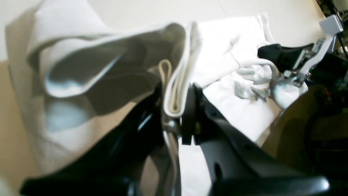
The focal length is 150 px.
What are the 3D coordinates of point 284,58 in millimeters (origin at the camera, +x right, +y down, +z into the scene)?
(210, -80, 287)

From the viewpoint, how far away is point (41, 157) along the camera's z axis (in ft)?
0.433

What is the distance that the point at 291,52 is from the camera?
278 millimetres

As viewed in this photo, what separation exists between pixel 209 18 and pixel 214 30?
29 mm

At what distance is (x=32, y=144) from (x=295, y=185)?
0.618ft

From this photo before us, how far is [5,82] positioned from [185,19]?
0.827 ft

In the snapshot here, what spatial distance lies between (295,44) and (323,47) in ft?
0.753

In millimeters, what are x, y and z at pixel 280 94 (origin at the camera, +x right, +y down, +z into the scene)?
(223, -11, 315)

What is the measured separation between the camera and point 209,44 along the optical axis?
0.272m

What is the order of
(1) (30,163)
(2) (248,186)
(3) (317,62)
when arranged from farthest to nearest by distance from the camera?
1. (3) (317,62)
2. (1) (30,163)
3. (2) (248,186)

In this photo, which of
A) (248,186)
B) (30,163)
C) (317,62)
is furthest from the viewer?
(317,62)

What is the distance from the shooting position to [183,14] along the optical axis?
26.4 centimetres

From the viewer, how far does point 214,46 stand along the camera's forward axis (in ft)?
0.906

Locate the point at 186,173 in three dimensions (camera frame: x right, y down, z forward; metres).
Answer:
(0.012, 0.097, 0.195)

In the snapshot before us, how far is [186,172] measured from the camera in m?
0.195

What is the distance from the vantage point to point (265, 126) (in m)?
0.296

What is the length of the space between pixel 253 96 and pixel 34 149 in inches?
12.75

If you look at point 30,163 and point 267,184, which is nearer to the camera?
point 267,184

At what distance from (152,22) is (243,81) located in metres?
0.185

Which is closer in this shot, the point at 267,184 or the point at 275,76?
the point at 267,184

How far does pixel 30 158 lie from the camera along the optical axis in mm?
132

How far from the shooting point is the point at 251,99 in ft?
0.949
